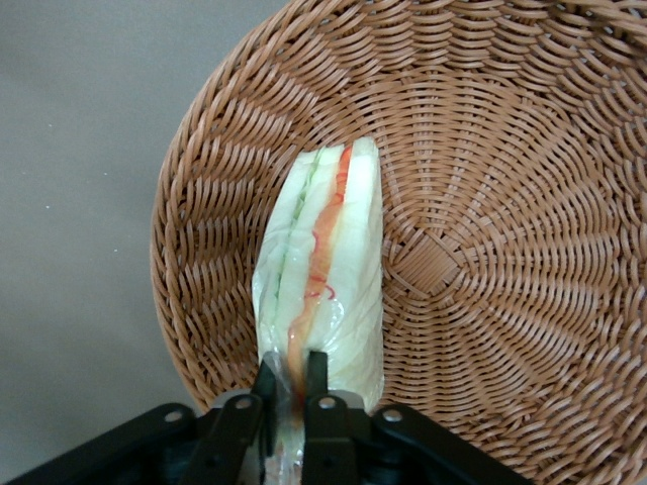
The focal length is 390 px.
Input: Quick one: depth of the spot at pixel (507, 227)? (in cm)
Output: 22.0
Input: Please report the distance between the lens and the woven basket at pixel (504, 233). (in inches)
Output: 8.7
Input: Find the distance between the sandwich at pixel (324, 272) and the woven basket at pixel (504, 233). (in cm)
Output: 12.1
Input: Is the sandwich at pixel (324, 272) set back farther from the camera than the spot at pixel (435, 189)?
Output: Nope.
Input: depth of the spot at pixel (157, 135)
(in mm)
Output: 245
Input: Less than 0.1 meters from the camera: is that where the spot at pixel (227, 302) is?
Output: Nope.
